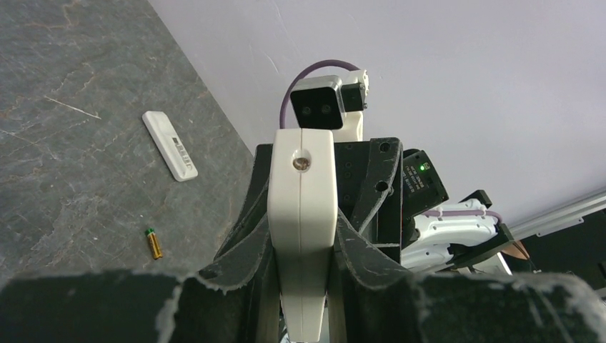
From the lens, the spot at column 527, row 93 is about 67.0 centimeters away.
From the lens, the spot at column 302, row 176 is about 9.4 centimeters away.
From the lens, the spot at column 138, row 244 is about 40.3 centimeters away.
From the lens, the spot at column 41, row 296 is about 3.3 centimeters away.
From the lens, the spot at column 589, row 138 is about 67.9 centimeters away.
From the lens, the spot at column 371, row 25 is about 68.5 centimeters away.
